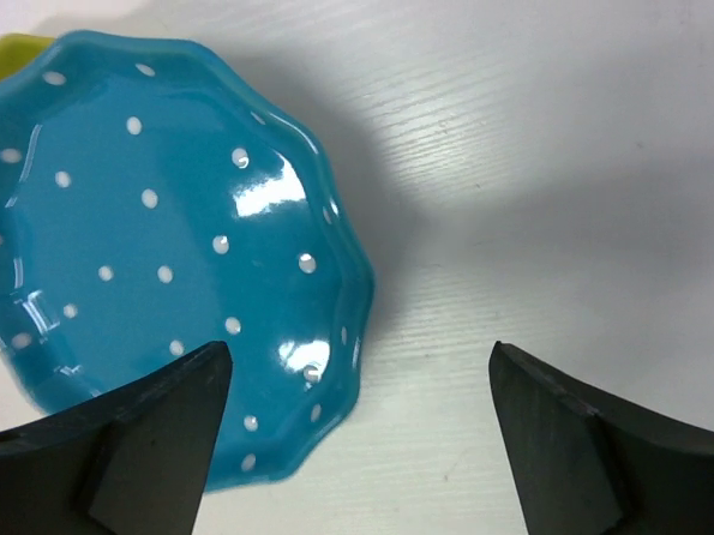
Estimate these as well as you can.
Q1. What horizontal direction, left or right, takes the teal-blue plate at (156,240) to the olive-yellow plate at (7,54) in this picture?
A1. left

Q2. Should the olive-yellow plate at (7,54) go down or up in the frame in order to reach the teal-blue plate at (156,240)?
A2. down

